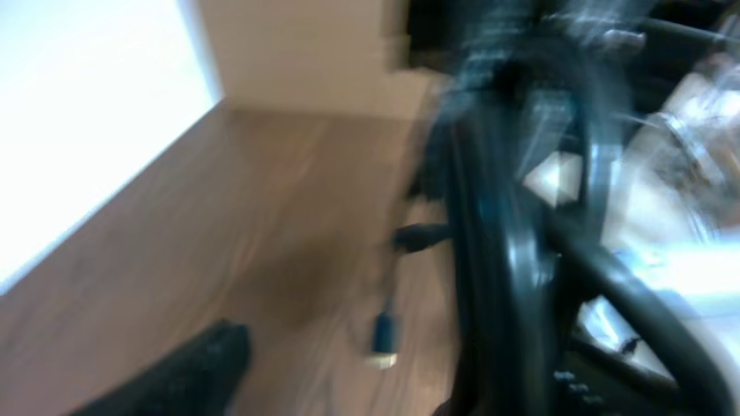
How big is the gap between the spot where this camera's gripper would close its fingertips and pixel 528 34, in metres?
0.080

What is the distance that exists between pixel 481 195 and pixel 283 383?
45.2cm

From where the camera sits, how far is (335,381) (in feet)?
1.474

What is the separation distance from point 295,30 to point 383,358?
71.8 centimetres

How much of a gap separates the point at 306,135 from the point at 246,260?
370mm

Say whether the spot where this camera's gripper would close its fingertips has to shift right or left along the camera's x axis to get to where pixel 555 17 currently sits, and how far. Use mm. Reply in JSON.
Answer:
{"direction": "right", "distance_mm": 40}

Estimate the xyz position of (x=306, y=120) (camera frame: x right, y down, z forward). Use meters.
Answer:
(-0.159, -0.214, 0.913)

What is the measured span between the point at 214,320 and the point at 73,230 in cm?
36.5

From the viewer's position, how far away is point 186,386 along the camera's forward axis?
0.065 meters

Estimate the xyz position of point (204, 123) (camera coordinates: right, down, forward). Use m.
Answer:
(-0.417, -0.212, 0.926)

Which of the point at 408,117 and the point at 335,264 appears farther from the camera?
the point at 408,117

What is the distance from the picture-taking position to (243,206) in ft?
2.265

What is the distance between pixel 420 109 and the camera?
0.882 meters

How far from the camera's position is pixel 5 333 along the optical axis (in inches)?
20.36

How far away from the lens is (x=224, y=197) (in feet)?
2.338

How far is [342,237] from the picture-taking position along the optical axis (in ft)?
2.044

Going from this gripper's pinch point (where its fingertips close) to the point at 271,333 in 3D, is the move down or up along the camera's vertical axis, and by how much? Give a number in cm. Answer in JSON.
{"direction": "down", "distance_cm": 13.3}

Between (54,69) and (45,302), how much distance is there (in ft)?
1.211

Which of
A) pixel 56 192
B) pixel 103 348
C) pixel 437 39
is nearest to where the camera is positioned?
pixel 437 39

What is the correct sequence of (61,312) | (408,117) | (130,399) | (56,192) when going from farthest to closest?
(408,117)
(56,192)
(61,312)
(130,399)

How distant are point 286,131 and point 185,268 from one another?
0.413 metres

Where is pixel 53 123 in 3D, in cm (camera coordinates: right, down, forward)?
(-52.5, -14.1, 61.1)

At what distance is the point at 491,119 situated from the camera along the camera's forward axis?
0.247ft

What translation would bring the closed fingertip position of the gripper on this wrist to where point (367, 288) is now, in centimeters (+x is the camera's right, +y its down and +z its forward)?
(-0.7, 8.2, 45.1)

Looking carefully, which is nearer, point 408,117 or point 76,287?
point 76,287

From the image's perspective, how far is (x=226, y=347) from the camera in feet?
0.268

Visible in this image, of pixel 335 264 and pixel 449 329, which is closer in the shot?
pixel 449 329
